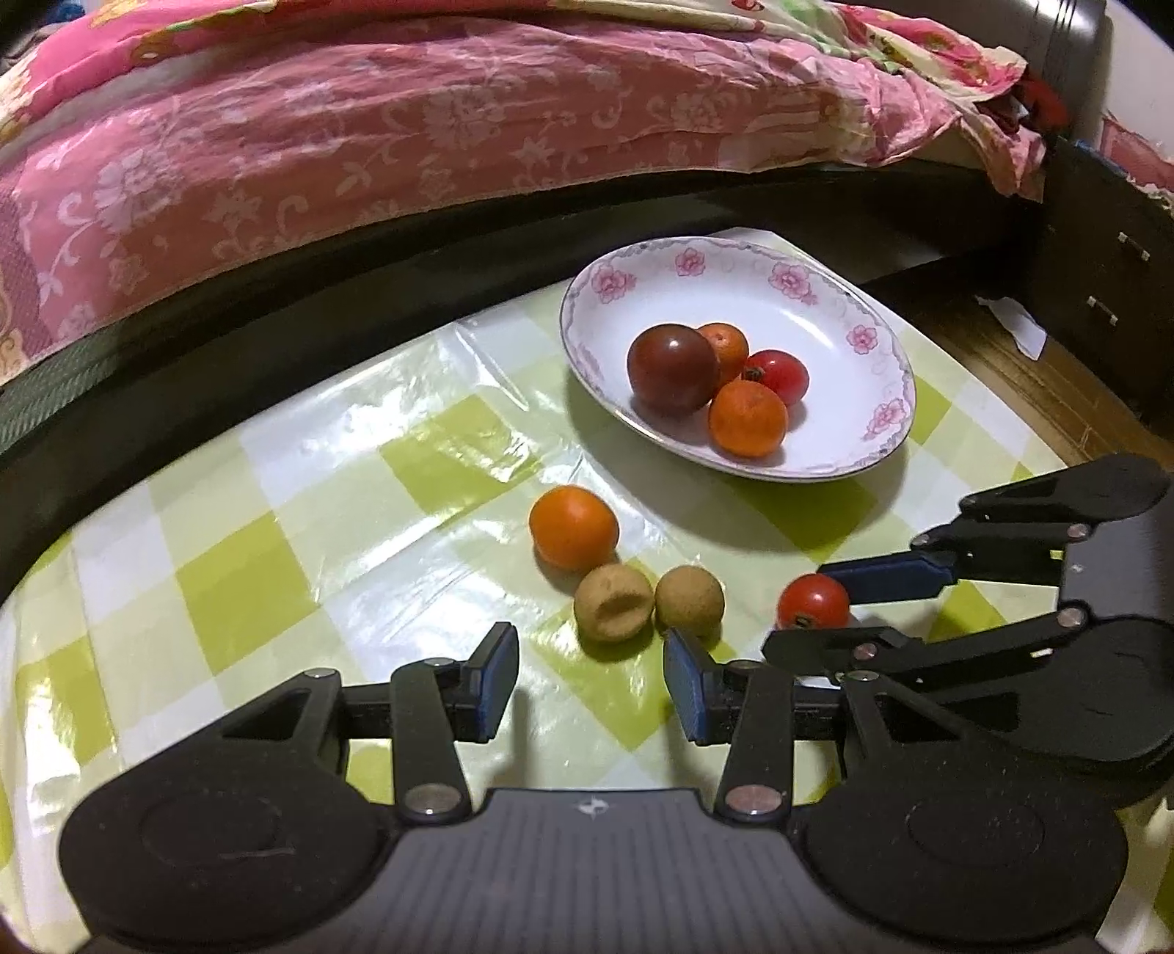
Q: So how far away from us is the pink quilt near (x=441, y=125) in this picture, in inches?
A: 8.4 inches
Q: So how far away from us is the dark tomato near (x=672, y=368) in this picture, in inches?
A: 8.7 inches
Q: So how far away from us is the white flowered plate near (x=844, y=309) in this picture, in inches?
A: 11.0 inches
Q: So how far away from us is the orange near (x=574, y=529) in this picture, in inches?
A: 7.7 inches
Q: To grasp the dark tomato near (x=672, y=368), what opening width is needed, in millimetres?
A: 40 millimetres
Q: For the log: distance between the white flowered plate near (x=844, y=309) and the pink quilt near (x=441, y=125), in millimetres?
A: 242 millimetres
